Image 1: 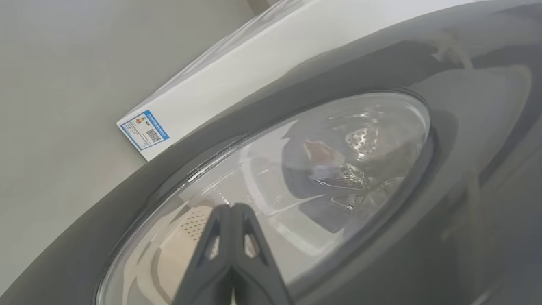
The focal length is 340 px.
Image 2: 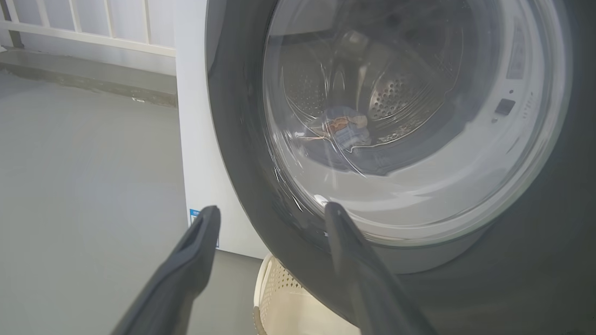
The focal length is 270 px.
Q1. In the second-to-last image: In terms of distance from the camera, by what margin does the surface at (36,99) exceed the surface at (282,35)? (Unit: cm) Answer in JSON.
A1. {"result_cm": 13.3}

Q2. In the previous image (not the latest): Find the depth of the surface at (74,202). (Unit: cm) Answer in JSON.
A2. {"result_cm": 57.4}

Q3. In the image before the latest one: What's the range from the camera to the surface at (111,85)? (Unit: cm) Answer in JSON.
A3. {"result_cm": 69.0}

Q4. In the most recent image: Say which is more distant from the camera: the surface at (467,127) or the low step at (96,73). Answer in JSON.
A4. {"result": "low step at (96,73)"}

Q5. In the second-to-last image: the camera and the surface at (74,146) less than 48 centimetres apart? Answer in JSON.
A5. {"result": false}

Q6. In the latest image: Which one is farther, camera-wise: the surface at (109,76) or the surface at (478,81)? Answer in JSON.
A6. {"result": "surface at (109,76)"}

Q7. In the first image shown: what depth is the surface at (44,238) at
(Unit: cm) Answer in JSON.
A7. {"result_cm": 52.1}

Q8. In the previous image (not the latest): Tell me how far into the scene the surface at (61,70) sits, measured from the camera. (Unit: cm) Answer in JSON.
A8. {"result_cm": 61.7}

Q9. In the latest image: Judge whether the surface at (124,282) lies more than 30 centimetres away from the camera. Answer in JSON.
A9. {"result": true}

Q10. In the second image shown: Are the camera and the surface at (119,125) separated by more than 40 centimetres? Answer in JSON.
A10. {"result": true}

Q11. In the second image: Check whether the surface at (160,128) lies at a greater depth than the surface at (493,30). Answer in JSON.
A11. {"result": true}

